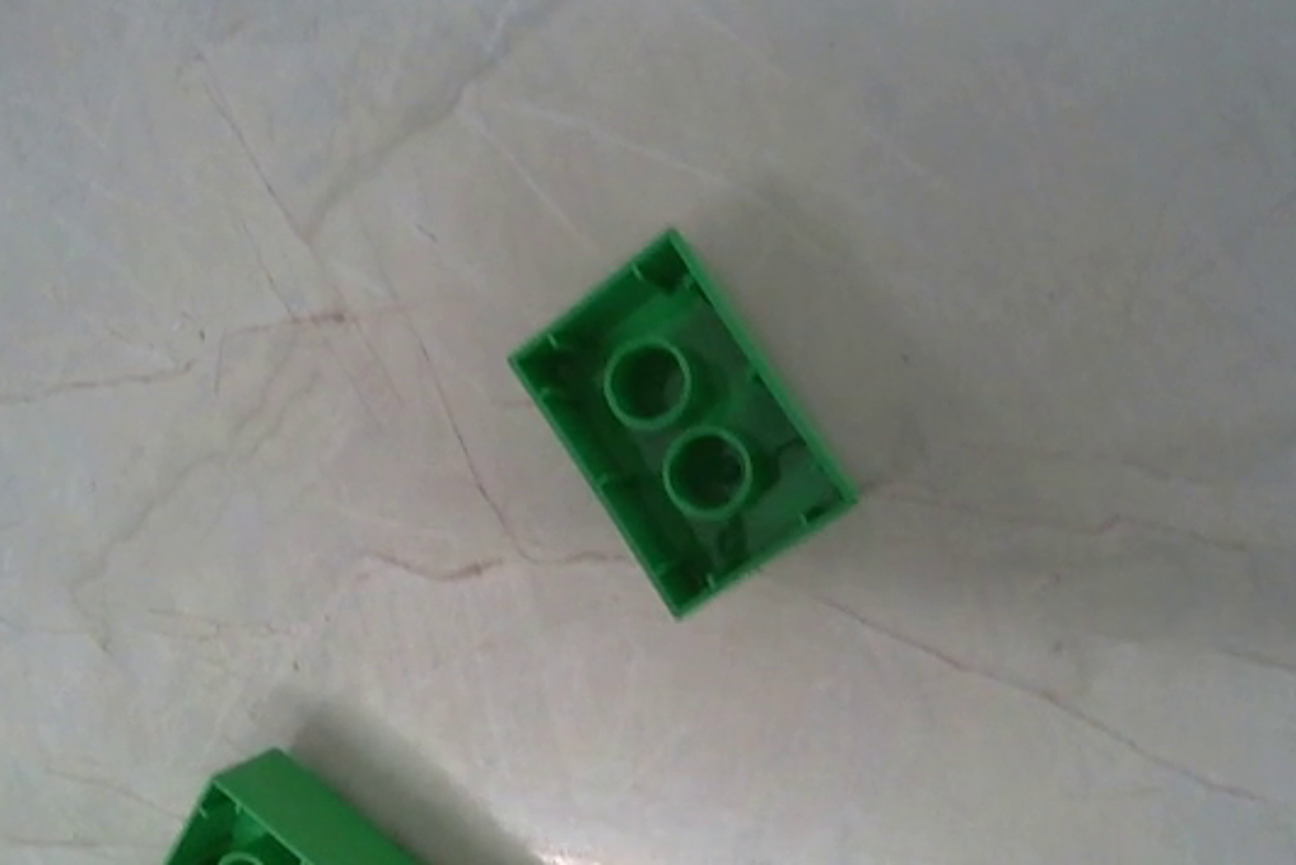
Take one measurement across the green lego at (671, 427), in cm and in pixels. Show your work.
Real span ≈ 3.1 cm
Edges: (590, 481), (766, 364)
Span in the image = √((766 - 590)² + (481 - 364)²) = 211 px
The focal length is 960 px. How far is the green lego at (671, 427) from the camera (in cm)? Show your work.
Distance from the camera = focal length × real span / span in the image = 960 × 3.1 / 211 = 14.1 cm
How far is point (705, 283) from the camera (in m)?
0.14
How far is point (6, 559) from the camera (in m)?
0.21
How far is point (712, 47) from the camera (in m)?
0.15
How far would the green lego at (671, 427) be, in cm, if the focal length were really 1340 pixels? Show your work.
Distance from the camera = focal length × real span / span in the image = 1340 × 3.1 / 211 = 19.7 cm
